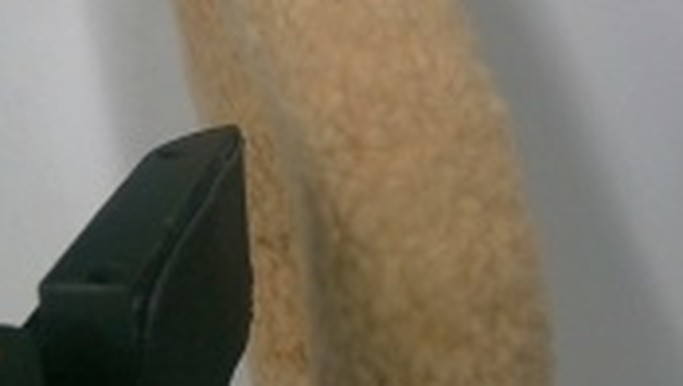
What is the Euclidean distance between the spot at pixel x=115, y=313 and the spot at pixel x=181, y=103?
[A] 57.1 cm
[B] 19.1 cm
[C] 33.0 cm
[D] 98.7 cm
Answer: [B] 19.1 cm
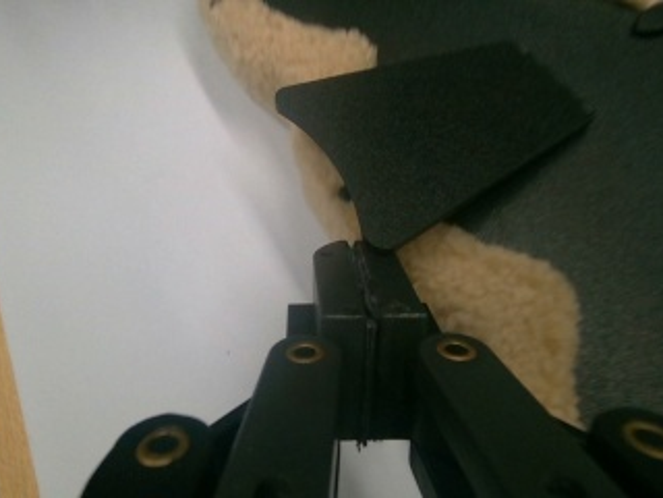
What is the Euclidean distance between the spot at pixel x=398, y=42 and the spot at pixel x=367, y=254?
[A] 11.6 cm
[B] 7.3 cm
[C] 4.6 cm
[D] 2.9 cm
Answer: [B] 7.3 cm
